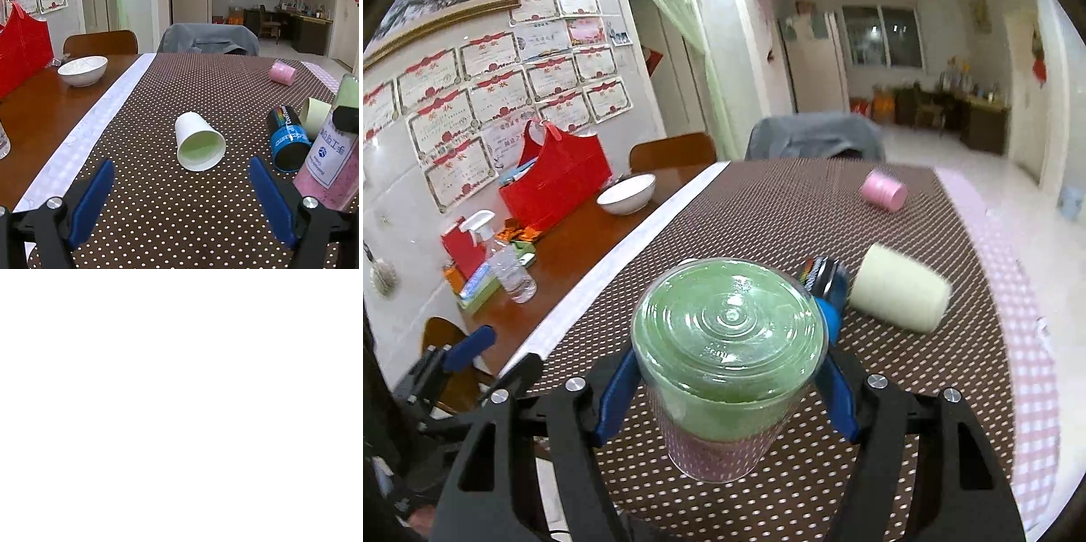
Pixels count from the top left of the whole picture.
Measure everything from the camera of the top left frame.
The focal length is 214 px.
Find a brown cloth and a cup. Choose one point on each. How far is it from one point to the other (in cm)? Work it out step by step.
Brown cloth: pixel (179, 218), depth ≈ 24.2 cm
Cup: pixel (200, 145), depth ≈ 31.8 cm
Difference in the image plane ≈ 8.7 cm
Depth difference = 31.8 − 24.2 = 7.6 cm
Straight-line distance = √(difference in the image plane² + depth difference²) = √(8.7² + 7.6²) = 11.6 cm
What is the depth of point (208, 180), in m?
0.298
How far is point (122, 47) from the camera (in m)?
0.994
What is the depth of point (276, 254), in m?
0.183
